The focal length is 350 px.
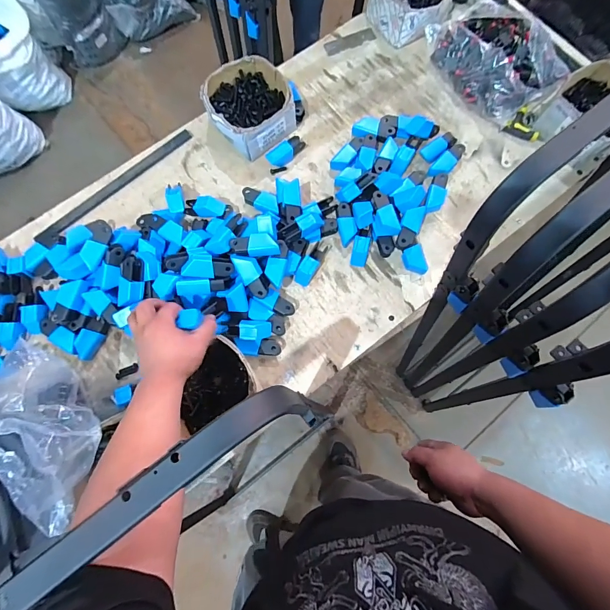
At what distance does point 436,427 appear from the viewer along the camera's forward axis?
1.366 metres

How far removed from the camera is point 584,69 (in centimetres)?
74.9

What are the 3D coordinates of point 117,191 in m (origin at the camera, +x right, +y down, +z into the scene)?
(-0.394, -0.239, 0.756)

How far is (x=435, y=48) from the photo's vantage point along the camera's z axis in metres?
0.817

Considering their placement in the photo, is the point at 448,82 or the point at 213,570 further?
the point at 213,570

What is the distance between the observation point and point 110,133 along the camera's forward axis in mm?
1775

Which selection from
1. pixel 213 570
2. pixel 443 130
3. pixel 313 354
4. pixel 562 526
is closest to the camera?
pixel 562 526

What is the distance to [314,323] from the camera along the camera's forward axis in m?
0.669

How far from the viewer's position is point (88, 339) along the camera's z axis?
655mm

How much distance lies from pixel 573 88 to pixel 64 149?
6.894ft

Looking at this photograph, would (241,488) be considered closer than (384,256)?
No

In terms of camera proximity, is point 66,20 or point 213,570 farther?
point 66,20

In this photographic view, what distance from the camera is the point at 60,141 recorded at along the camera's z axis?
6.030 ft

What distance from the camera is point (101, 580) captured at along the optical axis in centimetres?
29.8

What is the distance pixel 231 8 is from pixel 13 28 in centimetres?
166.7

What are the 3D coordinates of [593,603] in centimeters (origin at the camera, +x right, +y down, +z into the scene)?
(27.3, 28.2, 32.5)

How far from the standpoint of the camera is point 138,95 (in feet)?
6.051

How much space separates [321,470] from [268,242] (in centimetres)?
99.3

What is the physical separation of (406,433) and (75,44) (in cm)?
237.9

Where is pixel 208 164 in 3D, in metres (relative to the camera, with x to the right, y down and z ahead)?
(-0.206, -0.302, 0.765)

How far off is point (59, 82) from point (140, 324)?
2.015 metres

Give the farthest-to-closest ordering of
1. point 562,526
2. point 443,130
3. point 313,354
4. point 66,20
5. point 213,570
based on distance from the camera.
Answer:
point 66,20, point 213,570, point 443,130, point 313,354, point 562,526

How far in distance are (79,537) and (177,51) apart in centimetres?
234.1
